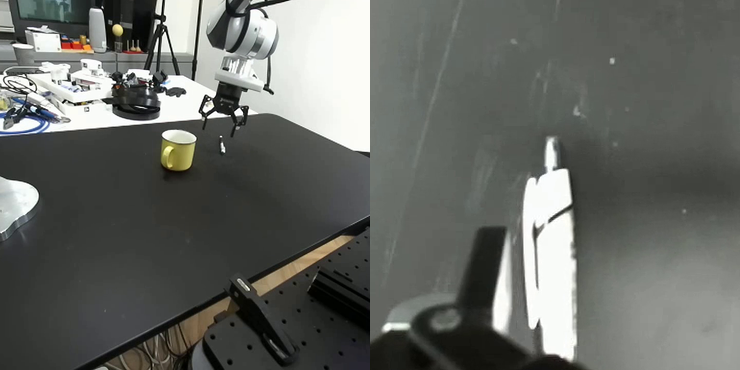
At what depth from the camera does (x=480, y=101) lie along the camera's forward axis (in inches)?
8.21

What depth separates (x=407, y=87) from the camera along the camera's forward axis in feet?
0.676

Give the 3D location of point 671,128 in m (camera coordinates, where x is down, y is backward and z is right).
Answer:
(-0.017, -0.215, 0.036)

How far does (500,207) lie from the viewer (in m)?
0.212

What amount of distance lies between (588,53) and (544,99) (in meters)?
0.019

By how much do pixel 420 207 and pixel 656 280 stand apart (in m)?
0.076

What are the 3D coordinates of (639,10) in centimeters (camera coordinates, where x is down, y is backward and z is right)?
(-5.2, -21.0, 2.5)

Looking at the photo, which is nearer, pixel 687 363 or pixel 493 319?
pixel 493 319

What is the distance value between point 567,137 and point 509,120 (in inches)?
0.71

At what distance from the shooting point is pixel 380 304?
212mm

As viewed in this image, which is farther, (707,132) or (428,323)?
(707,132)

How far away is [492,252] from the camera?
0.142 metres

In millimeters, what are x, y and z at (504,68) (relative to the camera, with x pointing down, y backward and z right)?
(-34, -208, -15)

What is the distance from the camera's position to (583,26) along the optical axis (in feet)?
0.687

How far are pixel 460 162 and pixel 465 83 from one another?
0.024 m

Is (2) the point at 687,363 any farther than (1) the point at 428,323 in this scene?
Yes

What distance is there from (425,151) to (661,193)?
73 millimetres

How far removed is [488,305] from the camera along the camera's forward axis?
4.94 inches

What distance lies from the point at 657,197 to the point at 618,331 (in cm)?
4.4

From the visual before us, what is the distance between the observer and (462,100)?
0.683ft

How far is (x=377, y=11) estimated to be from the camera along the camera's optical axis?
0.203 metres
